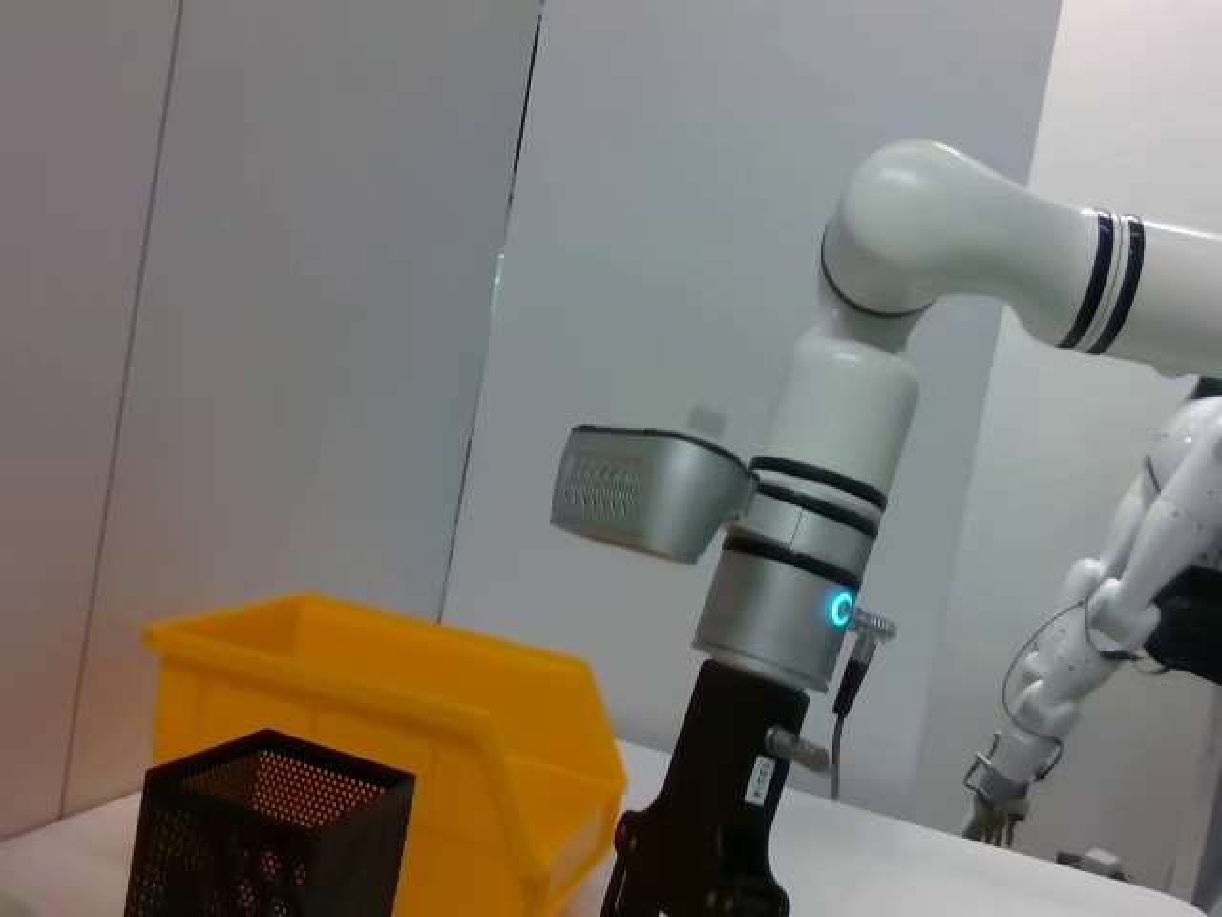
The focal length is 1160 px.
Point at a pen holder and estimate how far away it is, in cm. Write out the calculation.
Location: (260, 830)
Opposite edges: (138, 823), (409, 823)
Span in pixels = 409 − 138 = 271 px
Actual span ≈ 9.6 cm
Distance from the camera = focal length × actual span / span in pixels = 1160 × 9.6 / 271 = 41.1 cm
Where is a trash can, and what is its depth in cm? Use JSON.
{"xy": [380, 717], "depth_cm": 52.3}
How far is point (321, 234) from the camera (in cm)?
72.3
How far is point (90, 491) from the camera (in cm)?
58.3
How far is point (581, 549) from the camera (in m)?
0.951
